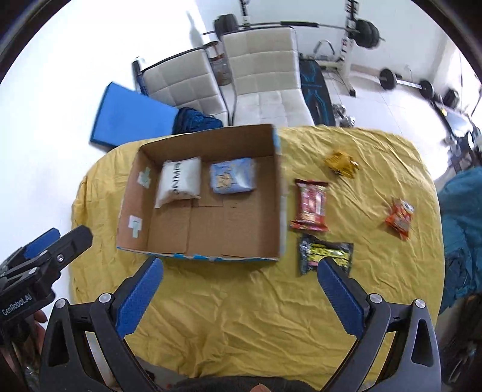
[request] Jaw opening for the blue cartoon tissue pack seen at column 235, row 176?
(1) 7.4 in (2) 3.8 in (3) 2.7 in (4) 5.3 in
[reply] (3)
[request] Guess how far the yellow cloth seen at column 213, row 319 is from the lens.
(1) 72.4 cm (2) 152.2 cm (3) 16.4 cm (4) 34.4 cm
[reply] (4)
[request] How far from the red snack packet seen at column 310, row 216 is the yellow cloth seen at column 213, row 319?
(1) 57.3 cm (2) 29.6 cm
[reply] (2)
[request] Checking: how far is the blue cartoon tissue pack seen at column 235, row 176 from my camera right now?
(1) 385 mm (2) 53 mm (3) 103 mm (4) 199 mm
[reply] (1)
